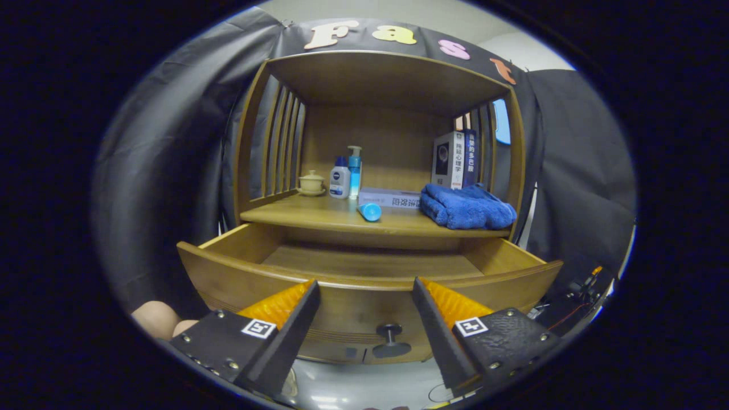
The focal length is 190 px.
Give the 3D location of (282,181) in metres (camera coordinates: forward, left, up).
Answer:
(0.472, 0.240, 0.099)

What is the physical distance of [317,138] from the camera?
59.5 cm

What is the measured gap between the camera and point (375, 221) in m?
0.33

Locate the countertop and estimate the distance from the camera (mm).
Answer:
(342,219), 326 mm

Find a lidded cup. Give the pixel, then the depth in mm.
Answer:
(311,182), 528 mm

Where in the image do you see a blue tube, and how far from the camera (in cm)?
[370, 212], 31.6 cm

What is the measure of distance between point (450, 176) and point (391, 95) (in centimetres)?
33.1

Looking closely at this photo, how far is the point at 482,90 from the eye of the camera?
0.985ft

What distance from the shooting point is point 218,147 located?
1.658 ft

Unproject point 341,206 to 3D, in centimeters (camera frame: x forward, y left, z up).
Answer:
(42.8, 6.4, 1.4)

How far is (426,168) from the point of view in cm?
62.7

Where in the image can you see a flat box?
(390,197)

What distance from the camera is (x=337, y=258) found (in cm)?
40.3

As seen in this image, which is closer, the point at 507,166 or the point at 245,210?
the point at 245,210

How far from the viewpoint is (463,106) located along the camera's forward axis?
433 mm

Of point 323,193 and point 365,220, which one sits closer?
point 365,220

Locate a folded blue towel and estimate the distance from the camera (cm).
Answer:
[467,208], 29.3 cm

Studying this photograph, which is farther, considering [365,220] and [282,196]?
[282,196]

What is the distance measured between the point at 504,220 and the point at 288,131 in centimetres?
58.4

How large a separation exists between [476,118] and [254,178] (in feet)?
2.74

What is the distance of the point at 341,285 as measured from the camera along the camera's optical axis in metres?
0.14

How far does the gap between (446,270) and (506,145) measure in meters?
0.79

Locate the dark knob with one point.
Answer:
[389, 330]
